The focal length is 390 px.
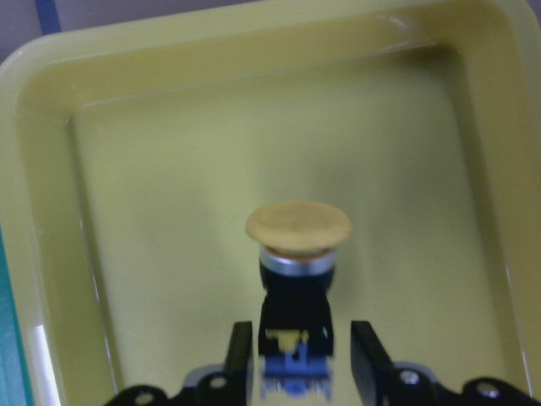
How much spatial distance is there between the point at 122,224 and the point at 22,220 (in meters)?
0.05

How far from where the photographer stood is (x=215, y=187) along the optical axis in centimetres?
20.8

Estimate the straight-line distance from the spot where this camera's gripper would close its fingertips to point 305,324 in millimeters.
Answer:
17

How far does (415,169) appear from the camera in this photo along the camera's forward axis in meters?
0.22

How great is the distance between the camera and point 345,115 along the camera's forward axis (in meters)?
0.21

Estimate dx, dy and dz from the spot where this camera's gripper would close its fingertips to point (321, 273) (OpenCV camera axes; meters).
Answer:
(0.007, -0.030, -0.008)

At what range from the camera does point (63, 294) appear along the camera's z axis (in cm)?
17.7

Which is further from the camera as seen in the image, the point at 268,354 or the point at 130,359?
the point at 130,359

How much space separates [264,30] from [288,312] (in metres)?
0.13

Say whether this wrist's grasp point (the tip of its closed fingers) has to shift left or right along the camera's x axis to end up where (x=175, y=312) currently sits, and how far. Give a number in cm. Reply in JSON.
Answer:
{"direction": "left", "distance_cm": 6.2}

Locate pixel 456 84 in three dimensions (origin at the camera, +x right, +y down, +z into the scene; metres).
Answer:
(0.102, -0.066, 0.218)

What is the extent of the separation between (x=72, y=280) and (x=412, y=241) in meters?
0.17

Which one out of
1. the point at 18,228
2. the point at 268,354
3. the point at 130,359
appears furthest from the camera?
the point at 130,359

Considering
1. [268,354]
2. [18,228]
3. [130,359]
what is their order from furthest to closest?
[130,359]
[18,228]
[268,354]

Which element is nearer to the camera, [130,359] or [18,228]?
[18,228]

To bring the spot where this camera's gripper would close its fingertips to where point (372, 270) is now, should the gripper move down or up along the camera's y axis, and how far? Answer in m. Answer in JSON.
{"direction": "up", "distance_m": 0.021}

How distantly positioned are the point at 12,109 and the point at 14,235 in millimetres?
55

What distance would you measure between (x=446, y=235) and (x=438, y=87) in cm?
8.2

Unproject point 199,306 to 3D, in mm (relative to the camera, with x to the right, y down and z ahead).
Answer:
(-38, 54, 205)

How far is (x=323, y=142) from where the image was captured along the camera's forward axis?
21.2 centimetres

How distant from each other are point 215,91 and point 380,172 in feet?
0.33

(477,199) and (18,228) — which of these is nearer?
(18,228)

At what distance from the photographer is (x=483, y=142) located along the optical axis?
217 mm

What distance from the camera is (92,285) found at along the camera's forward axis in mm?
197

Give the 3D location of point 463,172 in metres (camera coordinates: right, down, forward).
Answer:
(0.106, -0.017, 0.218)

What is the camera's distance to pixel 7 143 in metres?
0.17

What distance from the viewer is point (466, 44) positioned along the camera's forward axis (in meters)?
0.21
